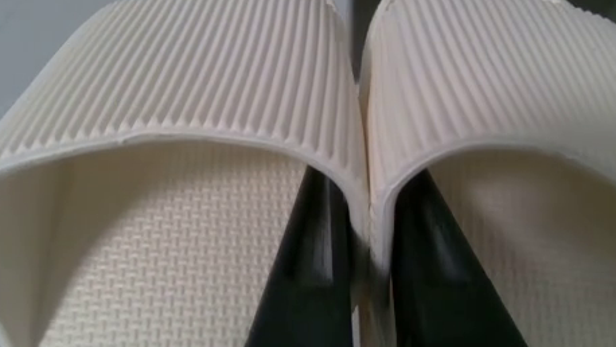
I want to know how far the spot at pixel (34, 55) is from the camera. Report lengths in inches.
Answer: approx. 32.0 in
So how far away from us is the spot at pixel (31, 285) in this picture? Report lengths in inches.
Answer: approx. 4.8 in
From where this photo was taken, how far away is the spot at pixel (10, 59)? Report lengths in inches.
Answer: approx. 32.2 in
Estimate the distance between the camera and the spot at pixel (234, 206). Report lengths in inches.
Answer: approx. 5.0 in
